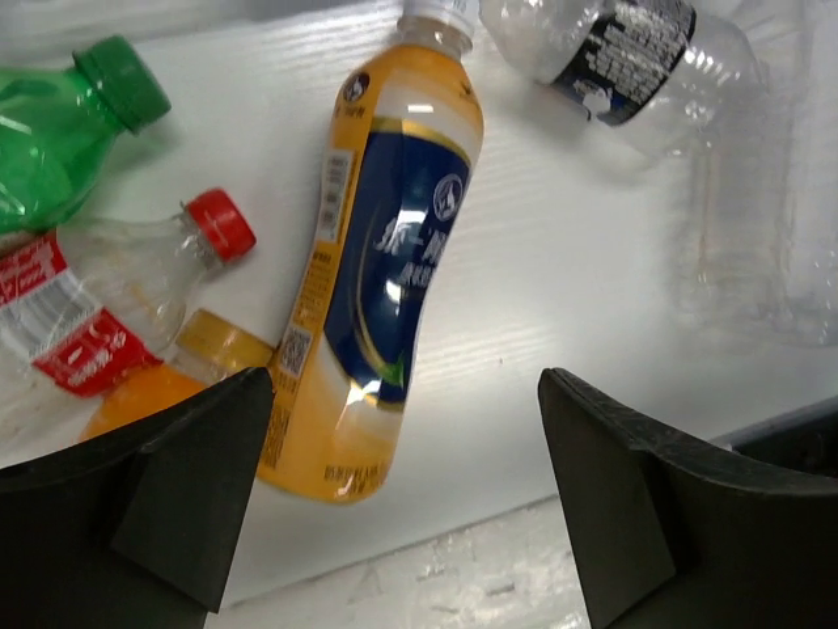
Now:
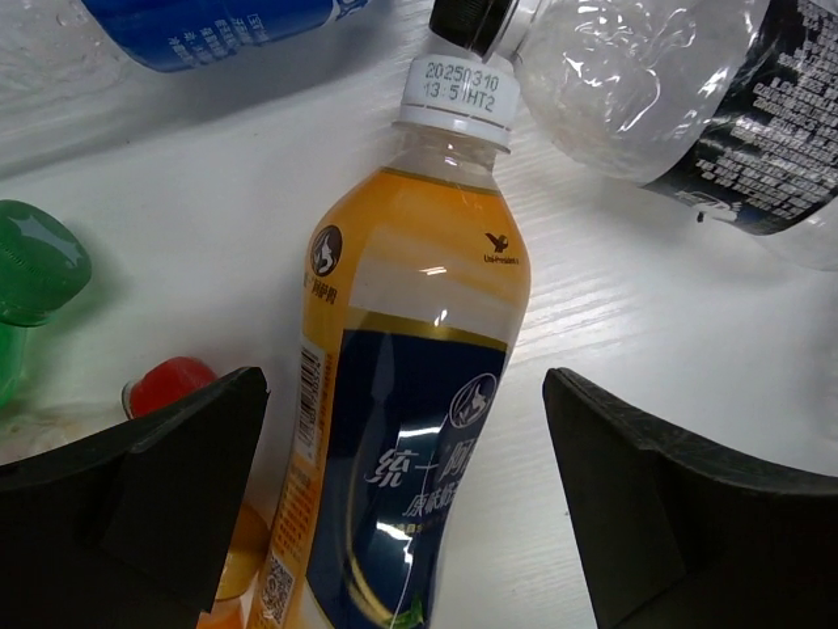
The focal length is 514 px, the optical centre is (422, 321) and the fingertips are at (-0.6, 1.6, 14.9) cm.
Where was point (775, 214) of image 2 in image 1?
[632, 99]
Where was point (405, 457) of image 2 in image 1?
[402, 229]
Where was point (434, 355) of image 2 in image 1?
[427, 153]
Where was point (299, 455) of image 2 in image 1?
[321, 241]
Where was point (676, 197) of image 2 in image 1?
[574, 90]
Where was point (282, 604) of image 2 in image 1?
[300, 359]
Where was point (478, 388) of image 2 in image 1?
[451, 188]
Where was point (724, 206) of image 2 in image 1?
[602, 93]
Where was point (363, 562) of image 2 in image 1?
[367, 315]
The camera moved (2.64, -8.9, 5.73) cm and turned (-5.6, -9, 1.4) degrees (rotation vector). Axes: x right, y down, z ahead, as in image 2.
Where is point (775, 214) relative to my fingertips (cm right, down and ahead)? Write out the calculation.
Same point in image 1: (632, 99)
Lens distortion: small
Without the rotation = (632, 99) rotated by (5.6, 9, -1.4) degrees = (741, 7)
Shift in y = 7 - 214 = -207 px
Pixels from centre = 7 - 321 = -314 px
Depth = (focal length * move down - pixels from centre * move ahead) / shift = (514 * (-8.9) - (-314) * 5.73) / (-207) = (-4574.6 - (-1799.22)) / (-207) = -2775.38 / (-207) = 13.4 cm
Right of the camera = (x - centre x) * depth / focal length = (775 - 422) * 13.4 / 514 = 9.2 cm
Down from the camera = (y - centre y) * depth / focal length = (214 - 321) * 13.4 / 514 = -2.8 cm
Offset = (right, down, depth) - fingertips = (9.2, -2.8, 13.4) - (-0.6, 1.6, 14.9) = (9.8, -4.4, -1.5) cm
Is that point where the fingertips would close? no
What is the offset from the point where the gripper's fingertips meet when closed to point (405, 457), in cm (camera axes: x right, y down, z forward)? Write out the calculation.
Same point in image 1: (402, 229)
Lens distortion: small
Without the rotation = (402, 229) rotated by (5.6, 9, -1.4) degrees = (481, 175)
Shift in y = 175 - 457 = -282 px
Pixels from centre = 175 - 321 = -146 px
Depth = (focal length * move down - pixels from centre * move ahead) / shift = (514 * (-8.9) - (-146) * 5.73) / (-282) = (-4574.6 - (-836.58)) / (-282) = -3738.02 / (-282) = 13.3 cm
Right of the camera = (x - centre x) * depth / focal length = (405 - 422) * 13.3 / 514 = -0.4 cm
Down from the camera = (y - centre y) * depth / focal length = (457 - 321) * 13.3 / 514 = 3.5 cm
Offset = (right, down, depth) - fingertips = (-0.4, 3.5, 13.3) - (-0.6, 1.6, 14.9) = (0.2, 1.9, -1.6) cm
Is that point where the fingertips would close? maybe
